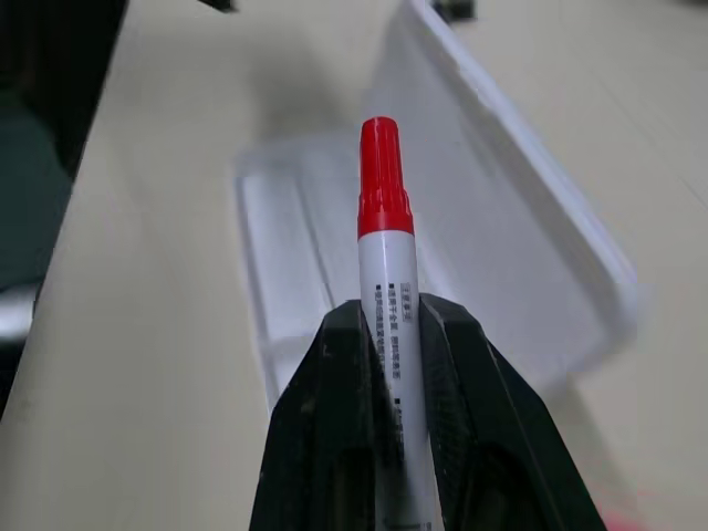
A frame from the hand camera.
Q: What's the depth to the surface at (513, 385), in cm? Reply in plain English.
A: I'd say 6.6 cm.
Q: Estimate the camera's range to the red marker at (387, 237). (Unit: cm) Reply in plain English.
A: Maybe 9.8 cm.
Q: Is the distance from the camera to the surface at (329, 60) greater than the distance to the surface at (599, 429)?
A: yes
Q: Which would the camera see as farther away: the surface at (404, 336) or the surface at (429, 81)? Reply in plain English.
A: the surface at (429, 81)
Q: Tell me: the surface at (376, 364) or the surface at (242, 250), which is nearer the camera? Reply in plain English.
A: I'd say the surface at (376, 364).
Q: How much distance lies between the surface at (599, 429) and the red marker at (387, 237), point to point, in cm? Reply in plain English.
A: About 15.7 cm, straight-line.
